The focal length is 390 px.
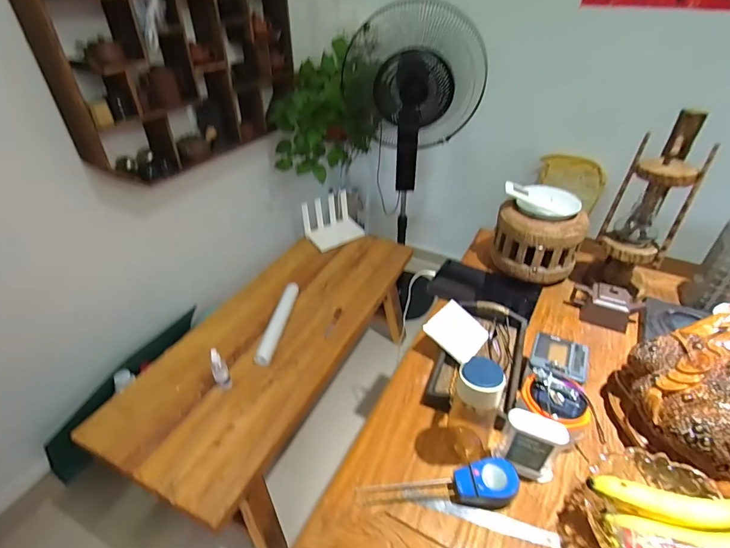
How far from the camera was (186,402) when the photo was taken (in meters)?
1.061

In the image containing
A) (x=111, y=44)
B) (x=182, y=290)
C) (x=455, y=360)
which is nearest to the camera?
(x=455, y=360)

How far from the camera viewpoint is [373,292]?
1423 millimetres

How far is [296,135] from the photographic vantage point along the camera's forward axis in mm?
1599

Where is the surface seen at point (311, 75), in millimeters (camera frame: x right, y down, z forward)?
(-228, -854, 1692)

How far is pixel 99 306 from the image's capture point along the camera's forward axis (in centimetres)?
122.5

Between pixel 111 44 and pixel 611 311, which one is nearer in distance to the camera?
pixel 611 311

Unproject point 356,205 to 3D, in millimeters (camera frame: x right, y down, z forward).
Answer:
(-49, -384, 2220)

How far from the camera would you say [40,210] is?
108.9 cm

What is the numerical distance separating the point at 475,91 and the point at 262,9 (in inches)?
33.42

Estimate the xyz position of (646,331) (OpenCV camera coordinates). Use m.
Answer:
(0.613, 0.124, 0.851)

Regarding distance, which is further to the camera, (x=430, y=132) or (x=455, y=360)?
(x=430, y=132)

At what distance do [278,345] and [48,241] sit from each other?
2.328ft

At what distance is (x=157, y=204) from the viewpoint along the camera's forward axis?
1.246 metres

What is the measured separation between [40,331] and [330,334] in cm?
83.8

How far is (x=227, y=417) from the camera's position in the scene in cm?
102.9

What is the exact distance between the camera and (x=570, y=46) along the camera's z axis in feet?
5.670

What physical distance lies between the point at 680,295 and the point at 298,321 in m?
1.061

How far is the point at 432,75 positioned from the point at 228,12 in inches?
29.38

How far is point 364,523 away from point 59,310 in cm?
111.0

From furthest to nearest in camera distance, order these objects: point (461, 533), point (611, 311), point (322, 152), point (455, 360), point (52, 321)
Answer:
point (322, 152)
point (52, 321)
point (611, 311)
point (455, 360)
point (461, 533)

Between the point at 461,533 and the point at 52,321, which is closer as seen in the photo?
the point at 461,533

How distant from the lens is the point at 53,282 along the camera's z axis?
1148mm
